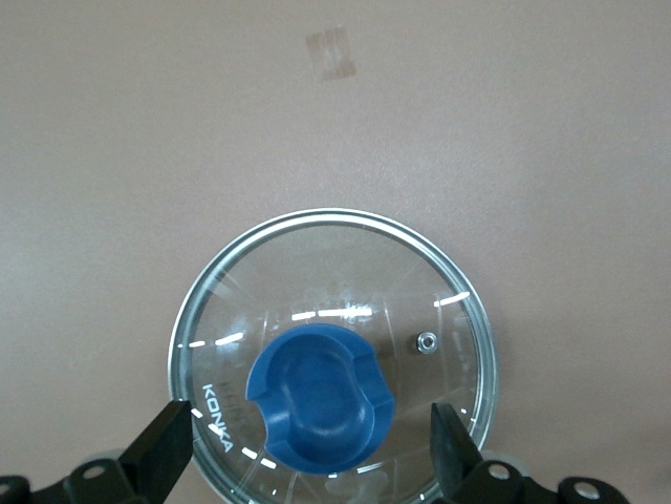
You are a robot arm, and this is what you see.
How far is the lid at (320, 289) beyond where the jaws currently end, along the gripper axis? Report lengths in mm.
About 58 mm
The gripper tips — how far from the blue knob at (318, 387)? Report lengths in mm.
About 9 mm
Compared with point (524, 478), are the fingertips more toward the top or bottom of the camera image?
Top
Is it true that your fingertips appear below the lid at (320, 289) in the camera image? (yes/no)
Yes
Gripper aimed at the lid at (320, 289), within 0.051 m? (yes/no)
Yes
